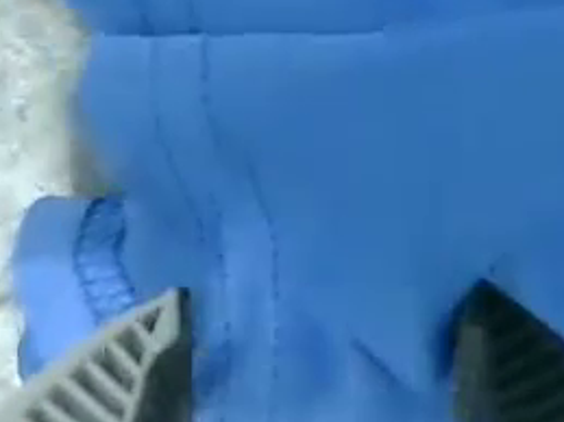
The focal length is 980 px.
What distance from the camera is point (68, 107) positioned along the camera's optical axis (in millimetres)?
160

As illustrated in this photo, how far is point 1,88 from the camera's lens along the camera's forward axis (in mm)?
159

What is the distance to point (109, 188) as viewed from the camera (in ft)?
0.544

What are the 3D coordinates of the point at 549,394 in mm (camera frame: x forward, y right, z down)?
(108, 29, 20)

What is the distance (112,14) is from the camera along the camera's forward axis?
13.6cm

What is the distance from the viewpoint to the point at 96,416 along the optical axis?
10.3 centimetres

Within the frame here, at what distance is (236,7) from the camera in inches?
5.28

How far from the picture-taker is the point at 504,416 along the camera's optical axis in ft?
0.345

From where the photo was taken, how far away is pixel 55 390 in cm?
10.6

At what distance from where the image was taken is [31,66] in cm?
15.8
